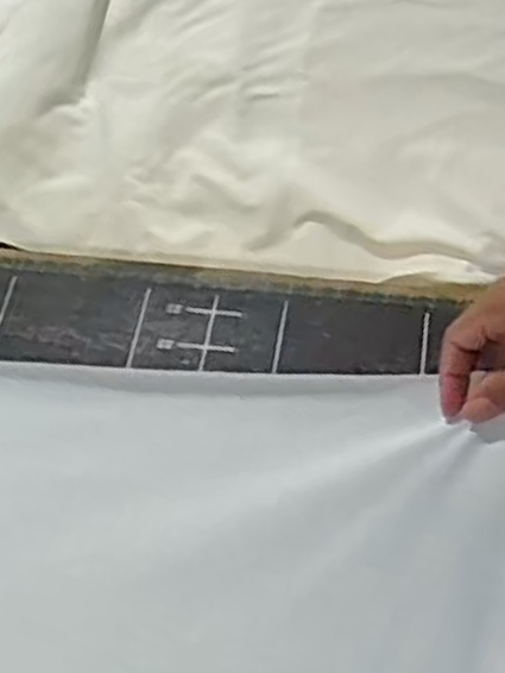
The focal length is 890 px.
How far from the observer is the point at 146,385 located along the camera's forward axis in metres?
0.588

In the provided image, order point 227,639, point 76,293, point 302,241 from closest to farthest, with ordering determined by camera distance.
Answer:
point 227,639 < point 76,293 < point 302,241

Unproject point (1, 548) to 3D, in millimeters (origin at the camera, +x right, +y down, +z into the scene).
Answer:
(-152, 130, 571)

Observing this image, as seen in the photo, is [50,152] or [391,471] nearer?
[391,471]

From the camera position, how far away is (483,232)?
76.6 centimetres

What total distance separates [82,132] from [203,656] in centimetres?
52.1

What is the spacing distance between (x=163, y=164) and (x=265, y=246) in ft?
0.414

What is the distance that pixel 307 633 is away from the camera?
508 mm

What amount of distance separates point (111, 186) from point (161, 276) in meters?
0.224

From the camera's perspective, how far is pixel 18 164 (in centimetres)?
85.5

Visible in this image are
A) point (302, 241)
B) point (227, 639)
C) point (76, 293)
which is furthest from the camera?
point (302, 241)

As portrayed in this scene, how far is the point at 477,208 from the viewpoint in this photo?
77.7cm

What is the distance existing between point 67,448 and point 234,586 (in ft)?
0.473

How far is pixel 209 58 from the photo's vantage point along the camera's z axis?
2.801ft

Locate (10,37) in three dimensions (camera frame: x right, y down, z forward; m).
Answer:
(-0.224, -0.280, 0.853)

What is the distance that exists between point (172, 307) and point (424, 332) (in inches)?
7.00

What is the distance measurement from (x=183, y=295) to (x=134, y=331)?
0.042 metres

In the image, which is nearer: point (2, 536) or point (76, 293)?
point (2, 536)

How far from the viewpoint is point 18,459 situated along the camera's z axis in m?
0.591

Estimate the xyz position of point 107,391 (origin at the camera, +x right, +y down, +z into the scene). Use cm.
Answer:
(-9.3, 3.6, 59.6)

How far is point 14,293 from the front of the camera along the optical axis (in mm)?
658

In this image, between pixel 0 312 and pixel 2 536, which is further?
pixel 0 312

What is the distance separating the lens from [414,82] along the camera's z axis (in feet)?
2.689
